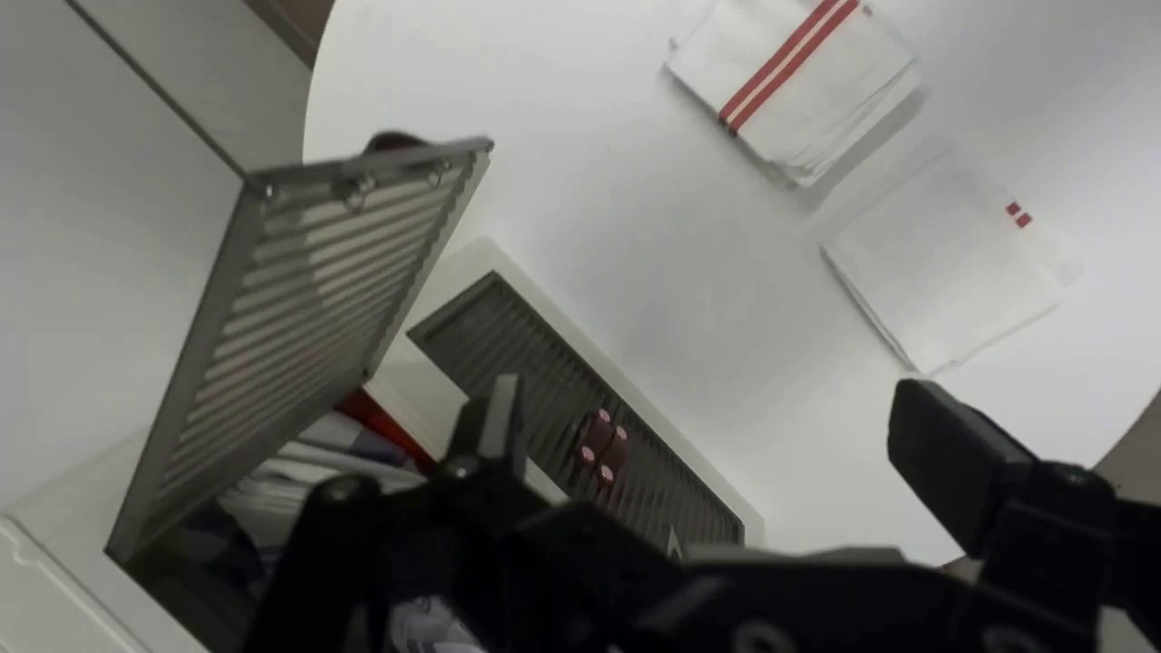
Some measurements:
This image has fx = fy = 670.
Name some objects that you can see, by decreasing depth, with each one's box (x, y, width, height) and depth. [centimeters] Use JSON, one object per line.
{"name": "folded white cloth", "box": [823, 149, 259, 225], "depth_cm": 63.7}
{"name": "folded white cloth", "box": [667, 0, 254, 186], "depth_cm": 60.1}
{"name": "white cloth", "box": [219, 442, 205, 108], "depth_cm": 42.2}

